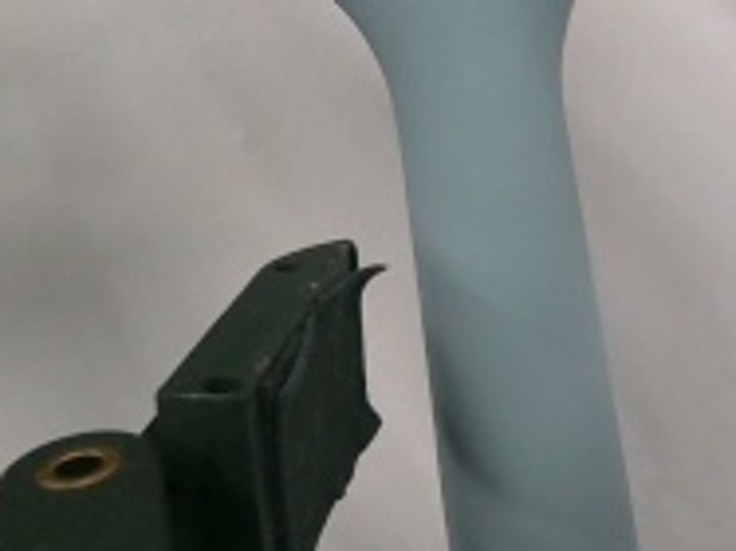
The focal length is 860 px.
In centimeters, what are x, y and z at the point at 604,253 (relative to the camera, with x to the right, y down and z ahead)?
(6.0, -0.6, 21.2)

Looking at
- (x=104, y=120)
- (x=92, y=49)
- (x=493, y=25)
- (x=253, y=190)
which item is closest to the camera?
(x=493, y=25)

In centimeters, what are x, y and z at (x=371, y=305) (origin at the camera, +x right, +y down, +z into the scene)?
(0.2, 0.7, 21.6)

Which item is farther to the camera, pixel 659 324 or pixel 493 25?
pixel 659 324

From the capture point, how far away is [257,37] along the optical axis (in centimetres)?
29.1

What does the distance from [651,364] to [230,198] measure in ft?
0.409

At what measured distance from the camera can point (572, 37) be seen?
0.265 meters

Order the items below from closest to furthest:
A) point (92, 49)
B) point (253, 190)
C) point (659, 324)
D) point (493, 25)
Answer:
point (493, 25), point (659, 324), point (253, 190), point (92, 49)

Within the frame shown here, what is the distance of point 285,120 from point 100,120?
0.188ft

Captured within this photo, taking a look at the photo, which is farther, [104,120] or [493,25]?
[104,120]

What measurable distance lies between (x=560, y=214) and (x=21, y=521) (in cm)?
7.0

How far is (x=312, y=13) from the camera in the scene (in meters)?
0.294

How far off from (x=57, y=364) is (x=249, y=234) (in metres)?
0.056

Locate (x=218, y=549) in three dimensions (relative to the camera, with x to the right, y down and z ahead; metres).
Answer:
(-0.013, 0.024, 0.078)

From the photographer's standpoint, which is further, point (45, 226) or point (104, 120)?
point (104, 120)

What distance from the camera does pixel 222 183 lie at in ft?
0.828

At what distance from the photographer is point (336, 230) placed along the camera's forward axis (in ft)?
0.767

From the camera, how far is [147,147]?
0.875 feet

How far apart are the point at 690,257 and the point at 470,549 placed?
120 millimetres

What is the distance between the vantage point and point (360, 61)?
0.275 metres

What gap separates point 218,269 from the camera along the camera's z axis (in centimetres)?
23.3

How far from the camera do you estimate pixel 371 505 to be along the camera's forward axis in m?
0.185

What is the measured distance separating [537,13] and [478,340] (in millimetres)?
42
